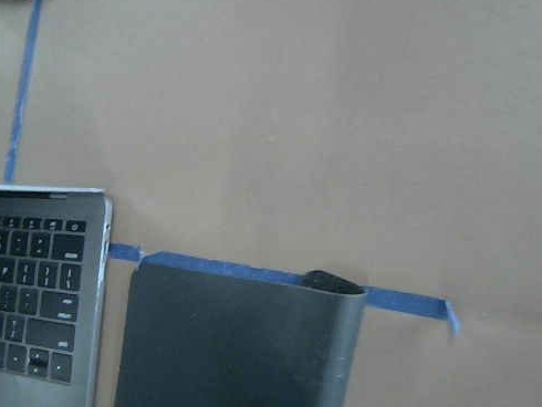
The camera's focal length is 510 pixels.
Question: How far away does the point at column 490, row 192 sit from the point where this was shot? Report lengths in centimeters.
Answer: ~24.1 cm

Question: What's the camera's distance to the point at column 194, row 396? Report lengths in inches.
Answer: ~11.2 in

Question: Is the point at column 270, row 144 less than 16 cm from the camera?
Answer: no

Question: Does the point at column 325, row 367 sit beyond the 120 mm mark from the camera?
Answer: yes

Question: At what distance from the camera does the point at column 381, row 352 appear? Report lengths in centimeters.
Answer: ~25.2 cm

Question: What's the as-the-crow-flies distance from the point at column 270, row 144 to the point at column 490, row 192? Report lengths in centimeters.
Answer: ~11.7 cm

